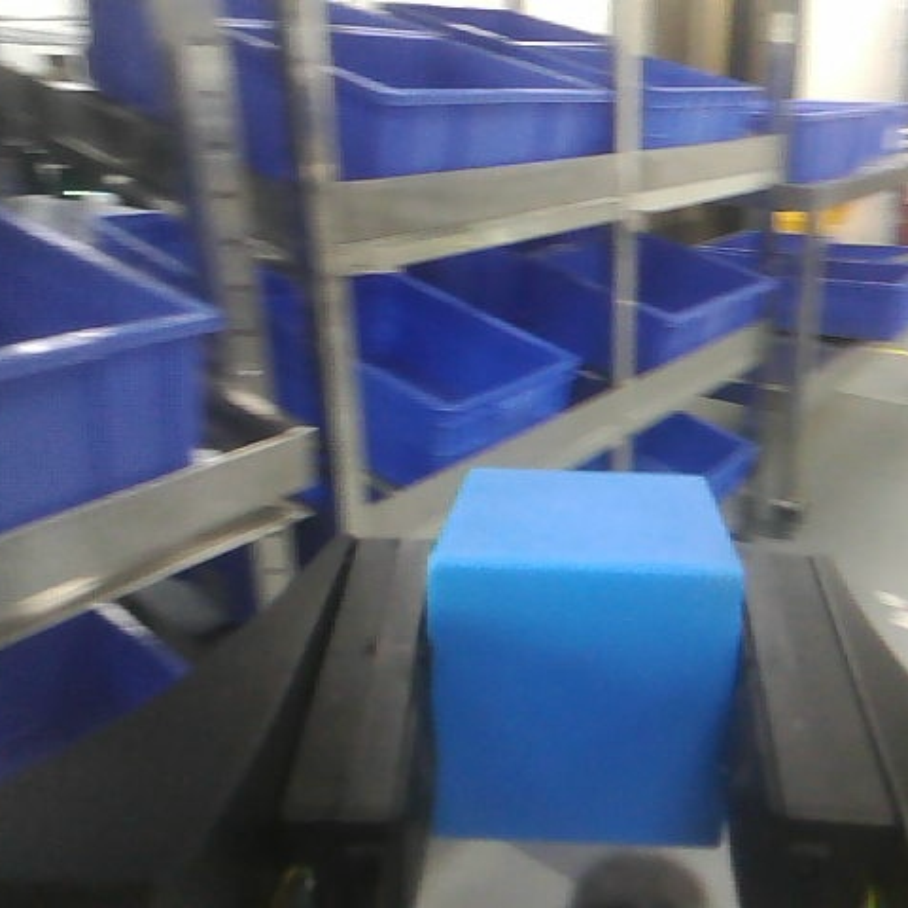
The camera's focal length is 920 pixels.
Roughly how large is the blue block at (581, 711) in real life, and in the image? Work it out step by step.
Physical size: about 4.4 cm
Opposite edges: (577, 842), (589, 471)
Size in the image = sqrt((589 - 577)^2 + (842 - 471)^2) = 371 px
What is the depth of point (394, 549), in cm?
10.9
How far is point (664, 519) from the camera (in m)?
0.108
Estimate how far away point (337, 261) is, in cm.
100.5
